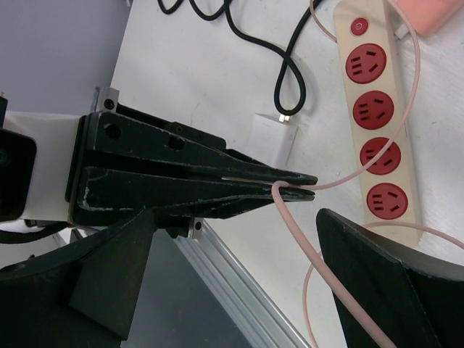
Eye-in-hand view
Q: Which of the gripper's sides, left or right, faces away from the socket near (374,108) from the wrist camera's view?
A) left B) right
A: A)
Q: Relative to the power strip near (363,25), is steering to the right a move toward or away from it?
A) toward B) away from
A: A)
Q: From the camera's view, to sweep the pink plug near (428,14) away from the gripper, do you sweep to the left?
A) no B) yes
A: A)
